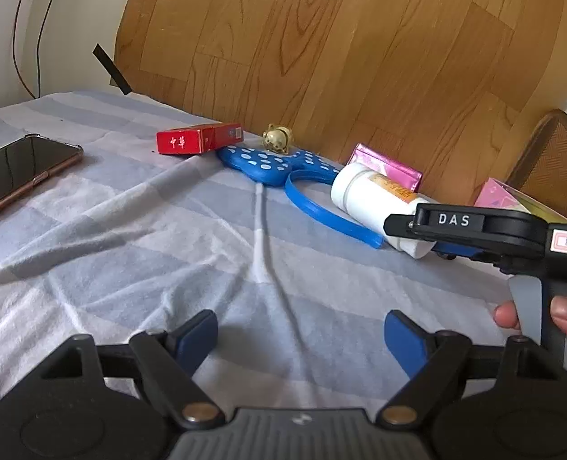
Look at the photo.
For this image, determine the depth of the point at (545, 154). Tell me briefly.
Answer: The point at (545, 154) is at a depth of 18.1 inches.
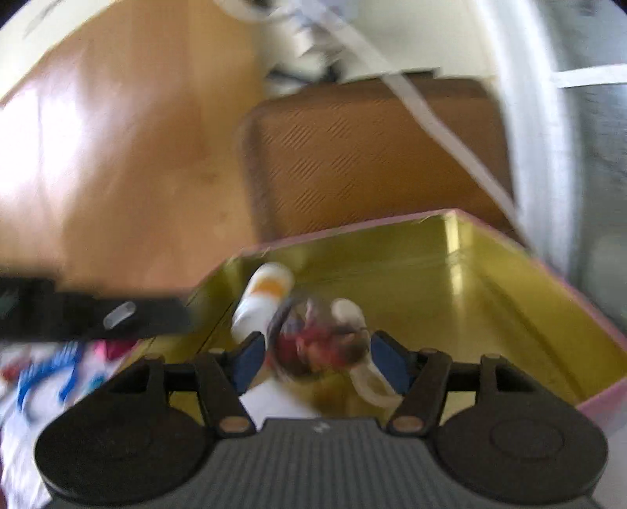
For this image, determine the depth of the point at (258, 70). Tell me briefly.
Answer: The point at (258, 70) is at a depth of 12.1 inches.
